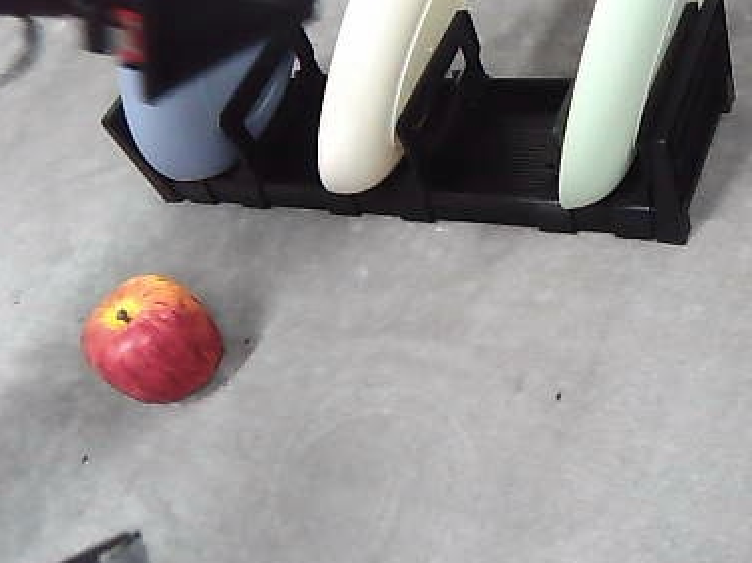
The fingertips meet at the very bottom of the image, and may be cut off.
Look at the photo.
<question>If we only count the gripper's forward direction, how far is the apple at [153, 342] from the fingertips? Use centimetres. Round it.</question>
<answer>38 centimetres</answer>
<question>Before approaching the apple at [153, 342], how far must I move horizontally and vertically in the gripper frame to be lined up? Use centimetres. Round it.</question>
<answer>left by 19 centimetres, down by 10 centimetres</answer>
